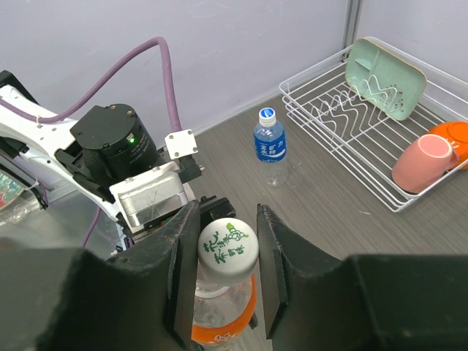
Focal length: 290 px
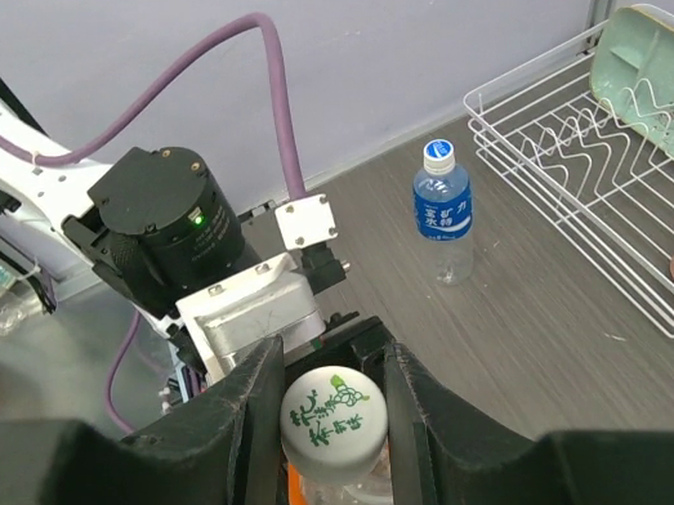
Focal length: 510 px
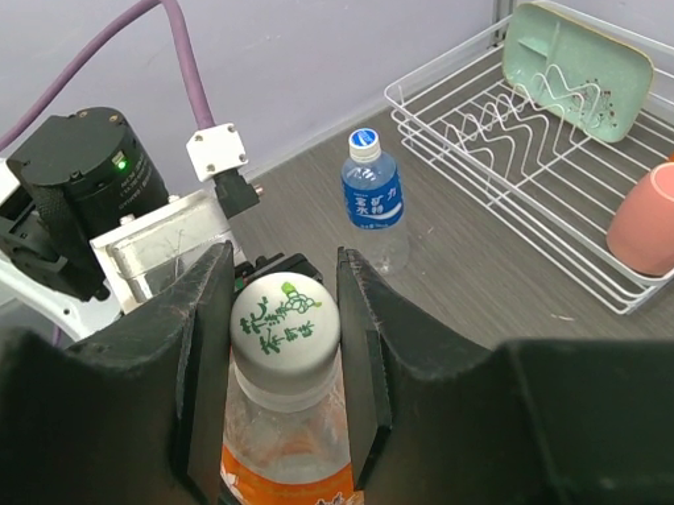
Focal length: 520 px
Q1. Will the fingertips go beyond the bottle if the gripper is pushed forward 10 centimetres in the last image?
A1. nope

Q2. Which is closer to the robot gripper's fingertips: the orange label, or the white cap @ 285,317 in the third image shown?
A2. the white cap

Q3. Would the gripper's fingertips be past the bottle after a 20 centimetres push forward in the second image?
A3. nope

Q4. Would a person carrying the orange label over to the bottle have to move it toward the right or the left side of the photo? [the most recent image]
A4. right

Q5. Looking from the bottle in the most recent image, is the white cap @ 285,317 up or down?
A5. down

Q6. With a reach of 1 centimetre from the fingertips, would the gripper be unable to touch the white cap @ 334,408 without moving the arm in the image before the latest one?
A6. yep

